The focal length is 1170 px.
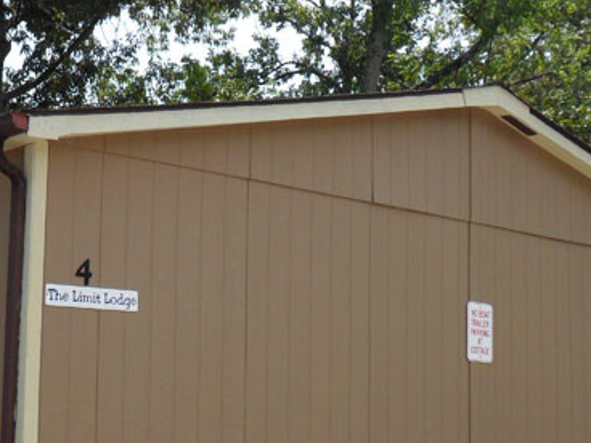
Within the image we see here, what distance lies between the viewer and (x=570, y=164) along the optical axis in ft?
34.5

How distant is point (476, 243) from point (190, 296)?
3.00 metres

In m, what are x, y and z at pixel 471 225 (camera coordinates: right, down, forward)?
(1.39, 0.04, 9.49)

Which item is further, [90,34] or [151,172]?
[90,34]

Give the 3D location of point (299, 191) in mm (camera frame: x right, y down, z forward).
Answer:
(25, -204, 8199)

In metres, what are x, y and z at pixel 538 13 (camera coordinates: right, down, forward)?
(5.13, -4.39, 25.74)

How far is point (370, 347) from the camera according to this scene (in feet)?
27.8

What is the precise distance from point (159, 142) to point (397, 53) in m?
19.6

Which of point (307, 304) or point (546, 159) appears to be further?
point (546, 159)

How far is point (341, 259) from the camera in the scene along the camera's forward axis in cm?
841

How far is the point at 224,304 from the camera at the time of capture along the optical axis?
297 inches

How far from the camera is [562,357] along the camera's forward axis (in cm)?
1004

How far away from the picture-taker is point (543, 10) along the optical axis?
84.8ft

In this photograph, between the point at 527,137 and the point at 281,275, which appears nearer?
the point at 281,275

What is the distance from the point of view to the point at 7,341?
6.56 m

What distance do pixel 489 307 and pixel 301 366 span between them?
7.04 ft

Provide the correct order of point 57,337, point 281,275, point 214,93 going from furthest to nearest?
point 214,93 → point 281,275 → point 57,337

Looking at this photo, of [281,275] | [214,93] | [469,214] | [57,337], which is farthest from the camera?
[214,93]

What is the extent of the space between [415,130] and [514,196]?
4.27 feet

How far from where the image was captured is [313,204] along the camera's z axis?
8.28 m

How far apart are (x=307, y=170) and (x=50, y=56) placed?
12983 millimetres

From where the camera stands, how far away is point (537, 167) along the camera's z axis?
1025 centimetres

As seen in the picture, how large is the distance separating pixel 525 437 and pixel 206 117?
13.2 feet
